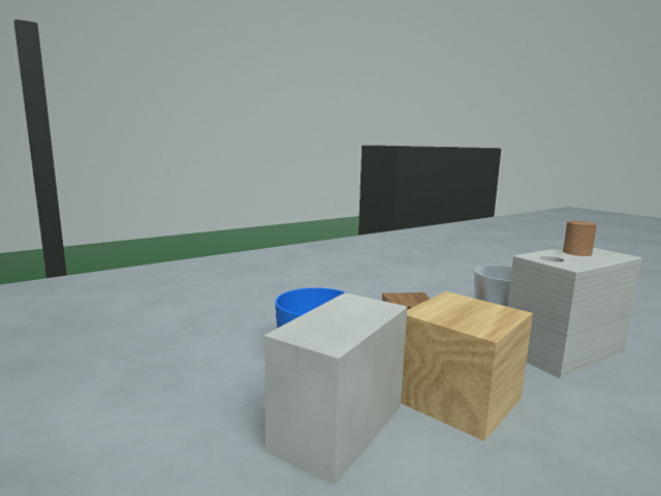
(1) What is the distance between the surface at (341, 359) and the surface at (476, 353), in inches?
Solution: 3.3
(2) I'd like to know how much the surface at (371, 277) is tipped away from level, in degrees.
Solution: 0
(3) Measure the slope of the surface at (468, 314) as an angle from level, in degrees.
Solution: 0
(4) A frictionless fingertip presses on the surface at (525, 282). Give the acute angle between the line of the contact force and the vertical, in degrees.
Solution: 90
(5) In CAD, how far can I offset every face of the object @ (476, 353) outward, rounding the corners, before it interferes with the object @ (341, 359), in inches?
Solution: 0.2
